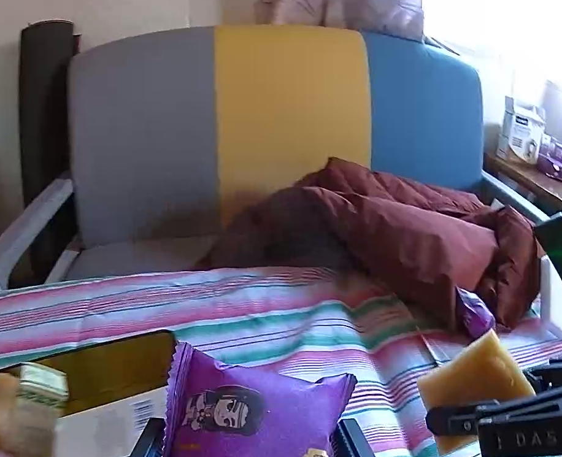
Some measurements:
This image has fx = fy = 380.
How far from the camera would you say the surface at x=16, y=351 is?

11.4 in or so.

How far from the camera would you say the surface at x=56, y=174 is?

33.3 in or so.

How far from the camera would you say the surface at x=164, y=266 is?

29.9 in or so.

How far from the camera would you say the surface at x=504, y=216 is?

16.8 in or so.

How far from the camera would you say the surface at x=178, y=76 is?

31.2 in or so.

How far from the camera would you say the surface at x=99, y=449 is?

6.2 in or so.

